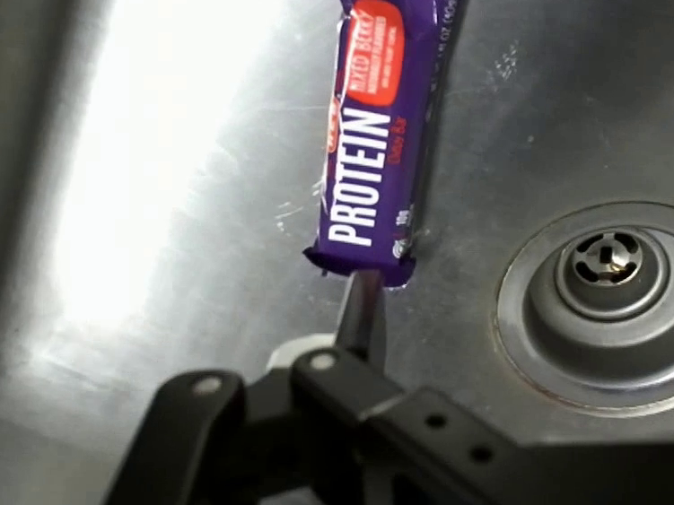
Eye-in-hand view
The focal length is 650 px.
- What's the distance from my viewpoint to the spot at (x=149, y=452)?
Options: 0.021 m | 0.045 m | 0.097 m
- 0.097 m
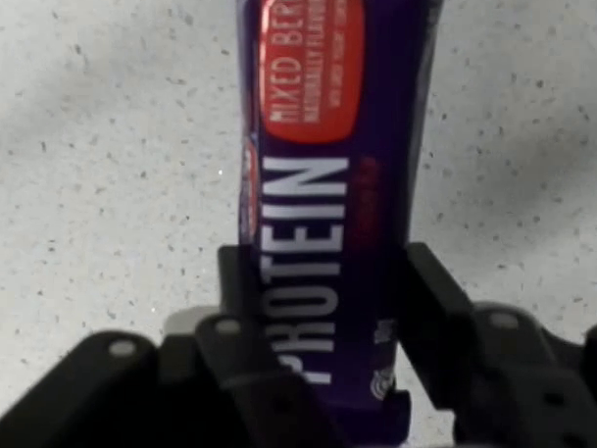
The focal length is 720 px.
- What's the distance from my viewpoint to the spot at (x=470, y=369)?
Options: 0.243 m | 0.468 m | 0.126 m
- 0.126 m
